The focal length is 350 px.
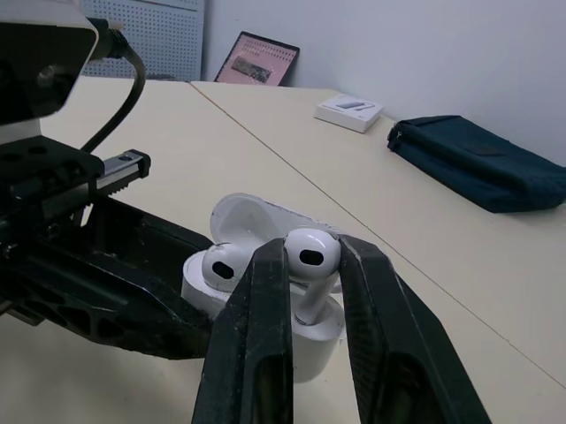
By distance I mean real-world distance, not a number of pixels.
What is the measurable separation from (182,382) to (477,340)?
0.214 m

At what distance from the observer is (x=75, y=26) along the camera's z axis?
0.343 feet

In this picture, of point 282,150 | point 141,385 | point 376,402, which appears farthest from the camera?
point 282,150

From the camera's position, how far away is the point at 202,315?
0.101m

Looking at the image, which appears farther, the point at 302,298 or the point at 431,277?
the point at 431,277

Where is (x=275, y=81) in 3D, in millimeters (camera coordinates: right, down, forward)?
(-23, -350, 908)

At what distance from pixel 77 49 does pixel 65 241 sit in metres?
0.066

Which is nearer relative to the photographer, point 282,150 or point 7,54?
point 7,54

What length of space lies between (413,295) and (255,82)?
960 millimetres

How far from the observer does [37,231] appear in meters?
0.108

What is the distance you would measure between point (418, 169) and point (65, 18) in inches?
20.42

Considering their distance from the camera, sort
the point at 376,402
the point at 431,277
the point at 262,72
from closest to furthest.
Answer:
the point at 376,402 < the point at 431,277 < the point at 262,72

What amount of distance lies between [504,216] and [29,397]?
52.3cm

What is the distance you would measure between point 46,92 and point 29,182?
0.104ft

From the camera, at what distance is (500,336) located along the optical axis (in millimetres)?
265

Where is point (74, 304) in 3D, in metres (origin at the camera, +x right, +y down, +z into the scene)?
(-0.058, 0.025, 0.094)

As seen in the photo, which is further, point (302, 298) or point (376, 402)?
point (302, 298)

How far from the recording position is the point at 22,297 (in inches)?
4.08

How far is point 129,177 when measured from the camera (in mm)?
154

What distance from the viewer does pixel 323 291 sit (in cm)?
9.7

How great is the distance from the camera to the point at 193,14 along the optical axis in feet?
3.473

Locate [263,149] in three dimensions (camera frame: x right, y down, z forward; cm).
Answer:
(-2.9, -8.8, 47.4)

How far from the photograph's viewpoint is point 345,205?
1.282 feet
